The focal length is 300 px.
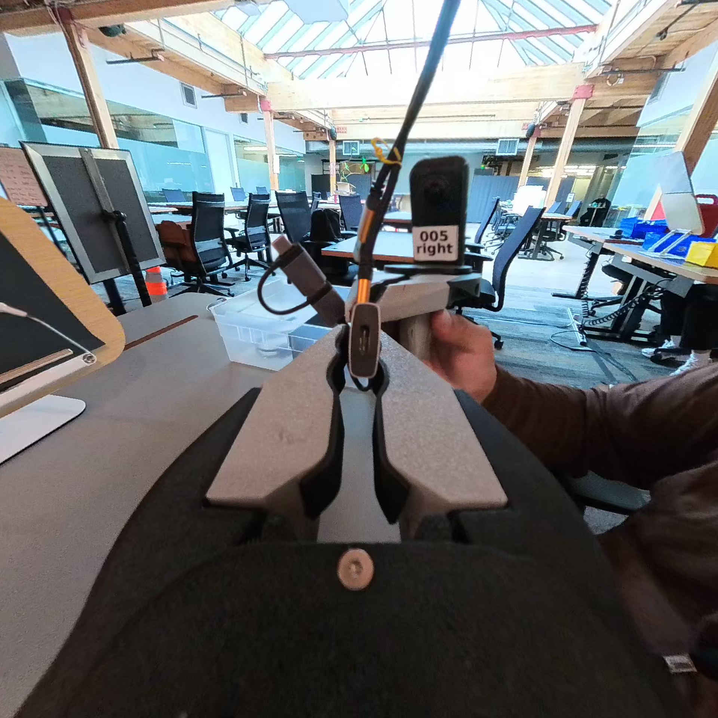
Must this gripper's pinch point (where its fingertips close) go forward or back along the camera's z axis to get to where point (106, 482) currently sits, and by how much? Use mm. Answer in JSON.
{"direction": "forward", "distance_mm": 163}

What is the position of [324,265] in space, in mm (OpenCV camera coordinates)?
(-245, -664, 2134)

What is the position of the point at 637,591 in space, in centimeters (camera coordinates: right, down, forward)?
(22.1, 18.5, 24.0)

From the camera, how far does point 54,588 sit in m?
0.232

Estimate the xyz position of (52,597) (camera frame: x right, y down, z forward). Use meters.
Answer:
(-0.231, 0.179, 0.227)

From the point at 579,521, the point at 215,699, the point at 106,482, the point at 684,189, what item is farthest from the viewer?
the point at 684,189

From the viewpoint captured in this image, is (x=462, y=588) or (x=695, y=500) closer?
(x=462, y=588)

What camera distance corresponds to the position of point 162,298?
1735 mm

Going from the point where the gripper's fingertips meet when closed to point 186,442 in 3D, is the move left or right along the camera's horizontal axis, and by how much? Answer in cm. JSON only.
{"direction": "left", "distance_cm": 21.0}

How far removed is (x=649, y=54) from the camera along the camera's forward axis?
4650 mm

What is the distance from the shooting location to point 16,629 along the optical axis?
0.687ft

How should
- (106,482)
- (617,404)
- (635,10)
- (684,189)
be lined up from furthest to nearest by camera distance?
1. (635,10)
2. (684,189)
3. (617,404)
4. (106,482)

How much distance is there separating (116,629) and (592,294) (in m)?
4.636

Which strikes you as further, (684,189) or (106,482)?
(684,189)

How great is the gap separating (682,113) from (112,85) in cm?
893.4

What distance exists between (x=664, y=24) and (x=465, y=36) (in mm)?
2563

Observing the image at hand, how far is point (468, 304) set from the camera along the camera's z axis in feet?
7.001

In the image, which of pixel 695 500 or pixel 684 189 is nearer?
pixel 695 500

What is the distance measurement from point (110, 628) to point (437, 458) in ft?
0.215

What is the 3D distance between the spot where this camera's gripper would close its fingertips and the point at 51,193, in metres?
0.963

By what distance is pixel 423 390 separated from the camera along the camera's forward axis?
3.70 inches

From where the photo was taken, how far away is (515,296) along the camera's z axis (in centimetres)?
355.7

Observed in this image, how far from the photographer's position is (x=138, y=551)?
0.056m

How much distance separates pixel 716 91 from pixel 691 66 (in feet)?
9.157

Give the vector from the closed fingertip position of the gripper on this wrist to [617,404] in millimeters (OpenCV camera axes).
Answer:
(310, 69, 209)

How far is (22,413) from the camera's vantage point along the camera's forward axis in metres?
0.400

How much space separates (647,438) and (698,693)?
0.212 m
